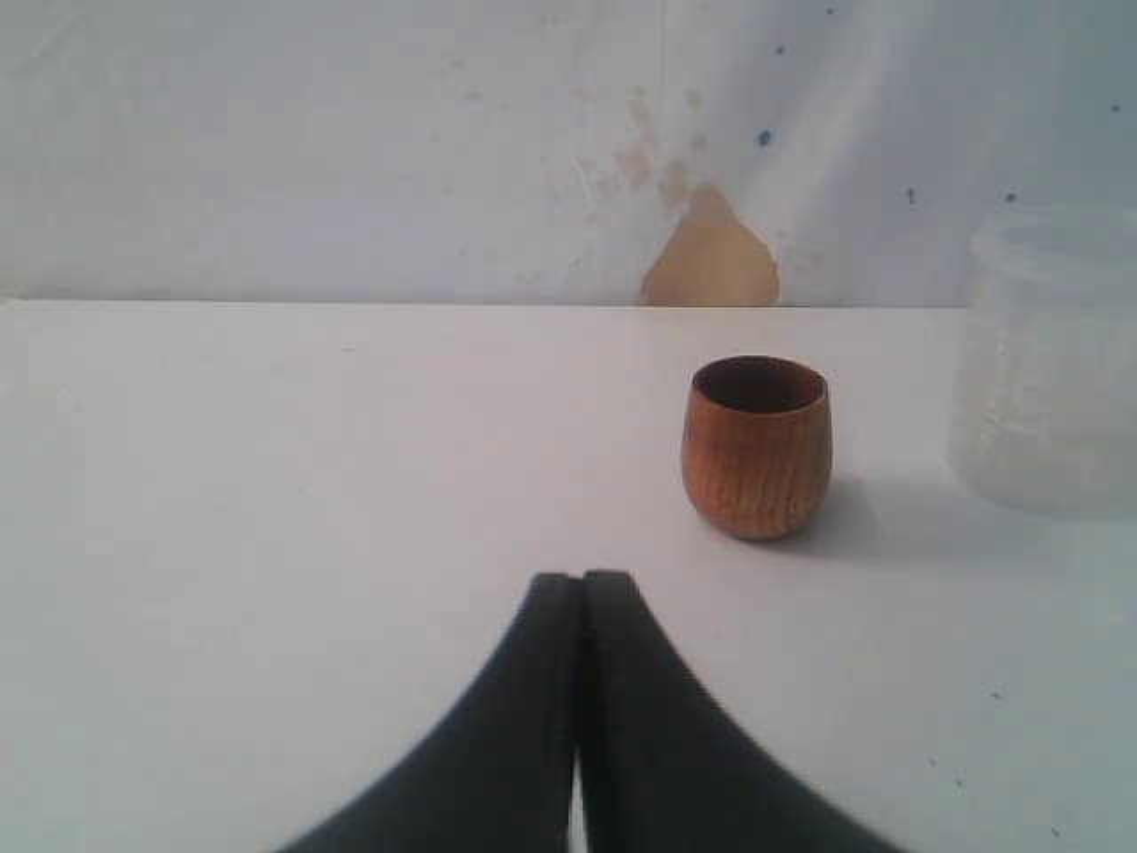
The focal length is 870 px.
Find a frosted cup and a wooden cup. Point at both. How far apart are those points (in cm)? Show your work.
Frosted cup: pixel (1043, 407), depth ≈ 44.3 cm
Wooden cup: pixel (755, 430), depth ≈ 41.0 cm
Offset across the image ≈ 15.1 cm
Depth offset = 44.3 − 41.0 = 3.3 cm
Straight-line distance = √(offset across the image² + depth offset²) = √(15.1² + 3.3²) = 15.5 cm
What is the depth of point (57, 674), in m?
0.38
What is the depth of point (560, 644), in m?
0.09
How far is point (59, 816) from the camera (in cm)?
32.0
